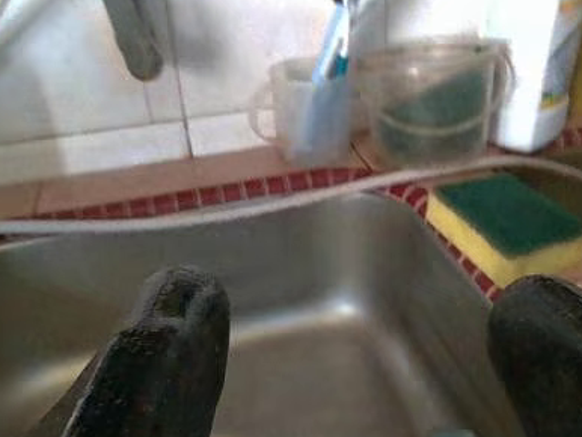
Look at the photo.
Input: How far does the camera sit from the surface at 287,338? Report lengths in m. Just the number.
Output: 0.559
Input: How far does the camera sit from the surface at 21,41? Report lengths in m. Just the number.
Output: 0.486
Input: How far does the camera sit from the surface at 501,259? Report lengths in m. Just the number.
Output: 0.380
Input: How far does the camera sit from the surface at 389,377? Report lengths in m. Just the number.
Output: 0.517
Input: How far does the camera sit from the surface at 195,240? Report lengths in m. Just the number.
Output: 0.503
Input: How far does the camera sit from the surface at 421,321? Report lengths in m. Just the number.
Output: 0.488
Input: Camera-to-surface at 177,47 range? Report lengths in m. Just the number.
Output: 0.519
